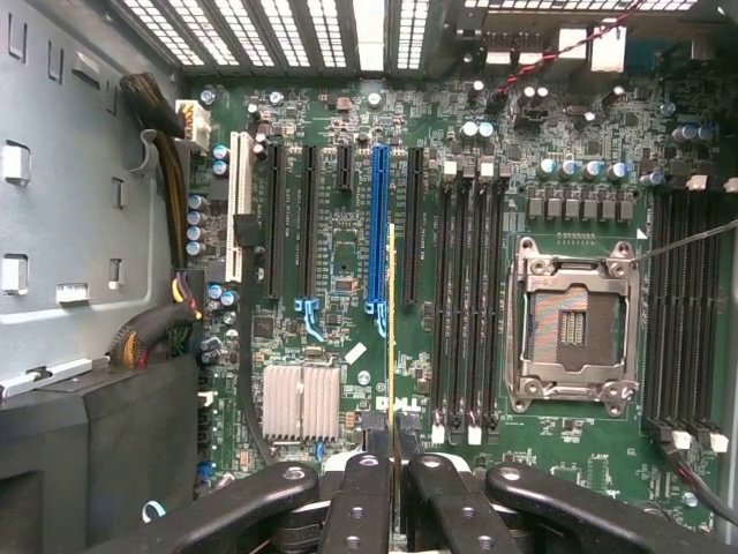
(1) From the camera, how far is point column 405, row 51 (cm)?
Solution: 23.7 centimeters
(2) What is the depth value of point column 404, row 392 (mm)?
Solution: 274 millimeters
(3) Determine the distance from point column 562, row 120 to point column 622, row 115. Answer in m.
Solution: 0.035 meters
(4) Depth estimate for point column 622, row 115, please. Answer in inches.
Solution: 10.5 inches
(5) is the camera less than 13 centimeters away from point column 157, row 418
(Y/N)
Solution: N
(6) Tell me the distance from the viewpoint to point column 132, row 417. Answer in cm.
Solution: 18.9 centimeters
